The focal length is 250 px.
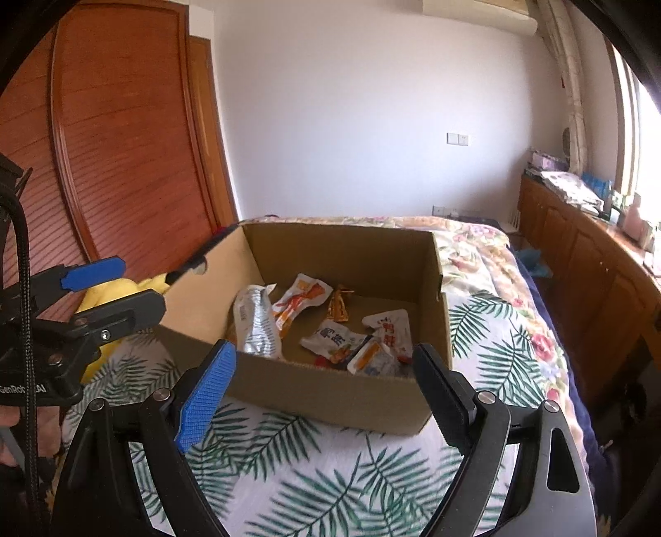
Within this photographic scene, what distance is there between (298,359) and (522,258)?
63.25 inches

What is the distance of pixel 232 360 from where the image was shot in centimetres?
10.8

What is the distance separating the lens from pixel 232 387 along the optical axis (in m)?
0.250

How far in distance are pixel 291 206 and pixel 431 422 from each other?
2157 millimetres

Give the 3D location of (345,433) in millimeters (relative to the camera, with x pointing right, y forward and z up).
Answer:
(23, 232, -169)

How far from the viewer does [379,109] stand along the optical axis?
1551mm

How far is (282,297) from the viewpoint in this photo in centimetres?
40.9

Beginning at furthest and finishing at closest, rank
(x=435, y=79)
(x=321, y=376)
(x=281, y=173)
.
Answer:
(x=281, y=173), (x=435, y=79), (x=321, y=376)

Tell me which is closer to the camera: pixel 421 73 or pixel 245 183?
pixel 421 73

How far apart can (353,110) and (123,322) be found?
1982 mm

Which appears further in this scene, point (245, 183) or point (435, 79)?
point (245, 183)

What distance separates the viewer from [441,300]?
22.4 centimetres

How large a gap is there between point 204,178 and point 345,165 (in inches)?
44.94

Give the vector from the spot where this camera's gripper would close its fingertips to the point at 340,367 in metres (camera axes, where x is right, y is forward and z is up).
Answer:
(0.018, 0.161, -0.076)

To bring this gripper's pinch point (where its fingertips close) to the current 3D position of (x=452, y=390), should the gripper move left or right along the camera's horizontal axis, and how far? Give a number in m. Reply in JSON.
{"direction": "right", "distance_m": 0.045}

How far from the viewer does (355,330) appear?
355 mm

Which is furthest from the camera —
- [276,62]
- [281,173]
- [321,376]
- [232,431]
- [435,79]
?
[281,173]

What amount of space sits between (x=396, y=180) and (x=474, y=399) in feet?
6.570

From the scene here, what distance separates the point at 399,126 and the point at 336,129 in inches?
18.78

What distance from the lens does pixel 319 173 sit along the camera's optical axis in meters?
1.966

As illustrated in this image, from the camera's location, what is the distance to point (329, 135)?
69.22 inches

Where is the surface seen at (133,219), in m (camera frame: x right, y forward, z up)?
(-0.743, 0.770, 0.214)

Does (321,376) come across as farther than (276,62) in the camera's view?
No

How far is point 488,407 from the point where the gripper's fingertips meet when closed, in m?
0.086

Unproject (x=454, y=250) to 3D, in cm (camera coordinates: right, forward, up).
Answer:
(57.1, 100.6, 10.3)

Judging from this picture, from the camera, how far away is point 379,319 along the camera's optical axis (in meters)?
0.351

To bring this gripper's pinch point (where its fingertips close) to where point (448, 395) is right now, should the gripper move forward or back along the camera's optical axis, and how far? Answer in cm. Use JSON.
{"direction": "back", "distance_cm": 5.4}
